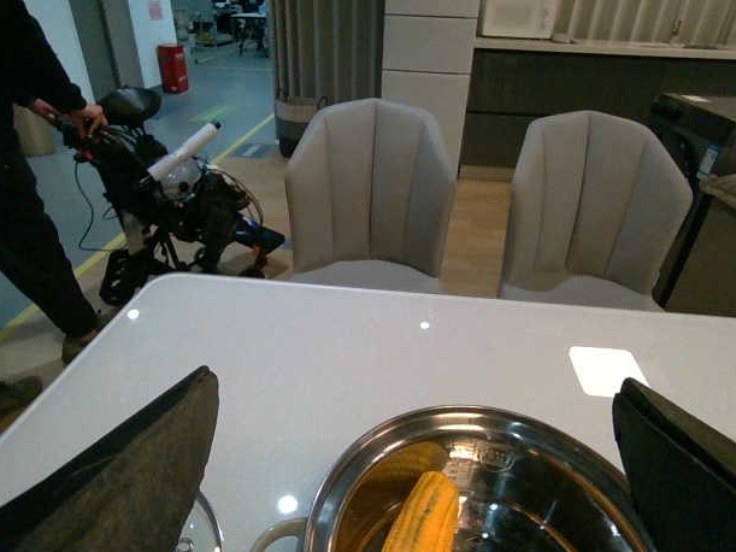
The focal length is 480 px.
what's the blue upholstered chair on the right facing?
the chair is light grey, not blue; it faces the table
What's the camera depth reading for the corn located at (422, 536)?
32.9 centimetres or so.
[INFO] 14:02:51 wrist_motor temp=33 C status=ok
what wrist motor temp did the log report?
33 C
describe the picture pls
A glossy white table with a shiny metal pan holding a yellow corn cob, two light chairs behind it, dark gripper fingers at the edges, and a person on the left holding a black machine with cables.
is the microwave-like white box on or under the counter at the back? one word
on
